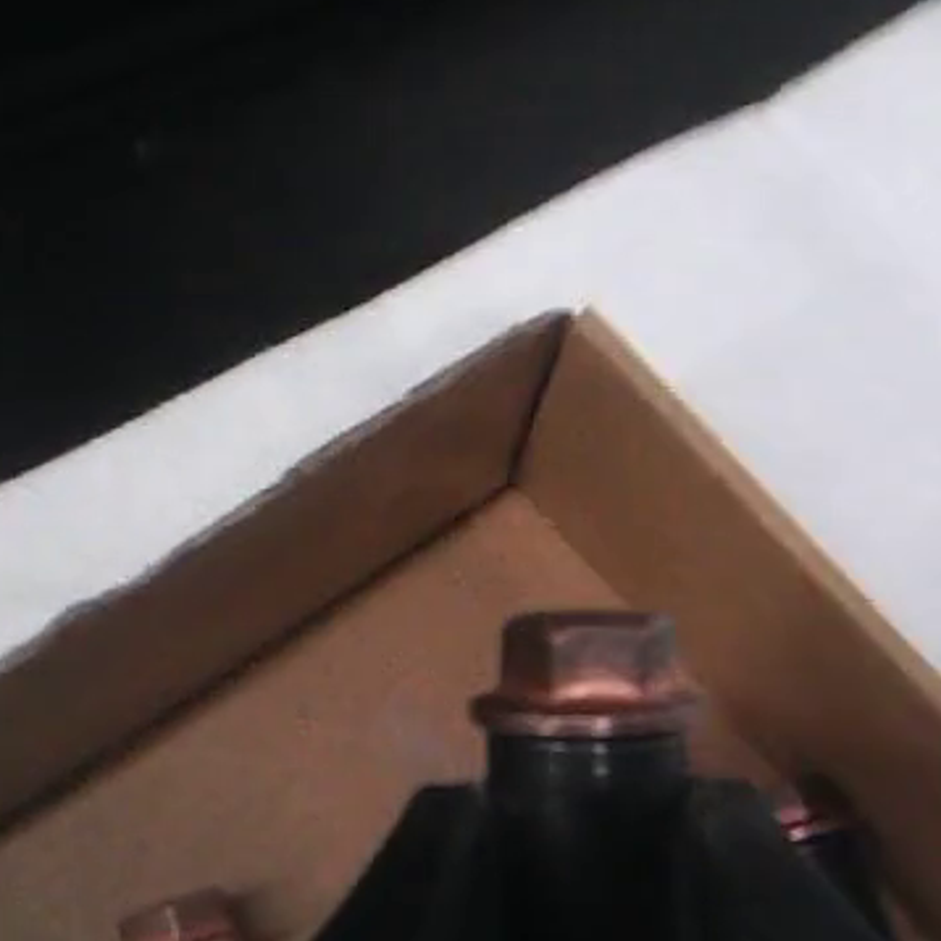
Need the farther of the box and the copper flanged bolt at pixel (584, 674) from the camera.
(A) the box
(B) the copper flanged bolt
A
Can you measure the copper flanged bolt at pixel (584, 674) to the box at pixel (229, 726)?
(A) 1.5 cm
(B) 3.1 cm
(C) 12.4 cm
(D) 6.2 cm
C
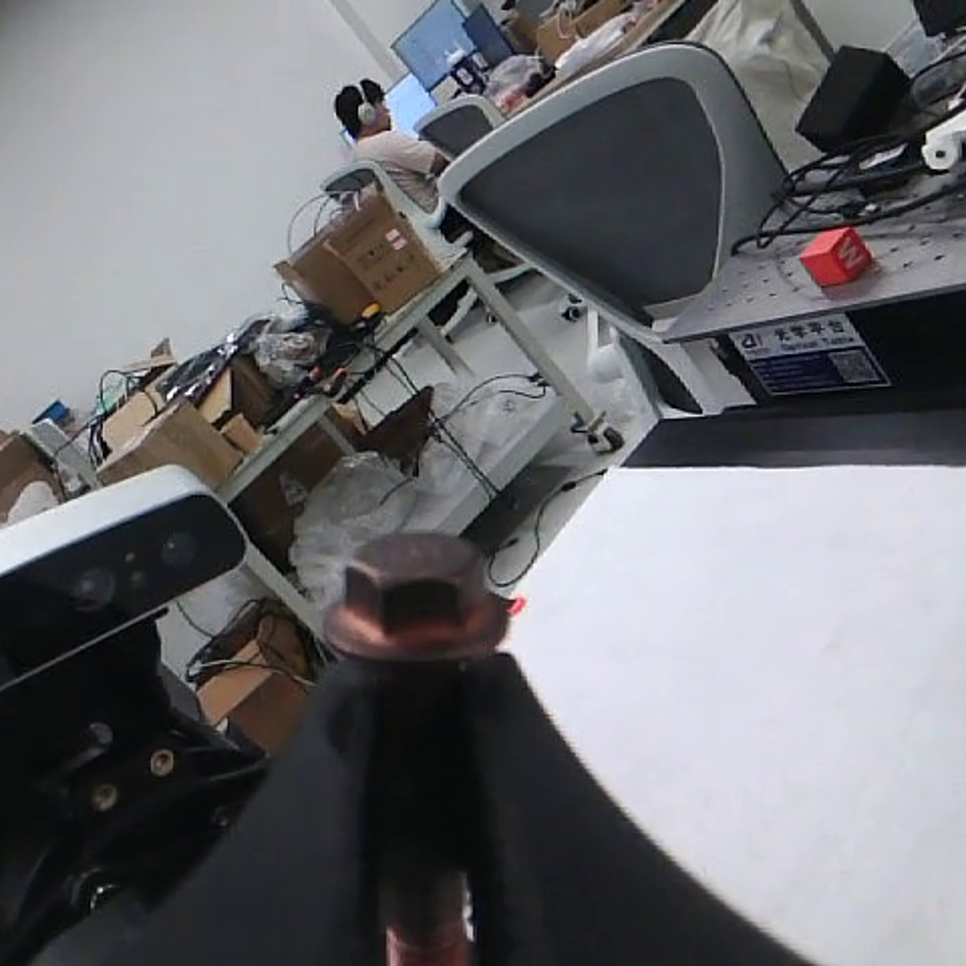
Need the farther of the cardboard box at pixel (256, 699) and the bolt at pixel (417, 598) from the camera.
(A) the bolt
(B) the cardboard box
B
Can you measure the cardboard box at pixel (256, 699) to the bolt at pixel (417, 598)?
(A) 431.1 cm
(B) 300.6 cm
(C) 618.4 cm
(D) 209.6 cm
D
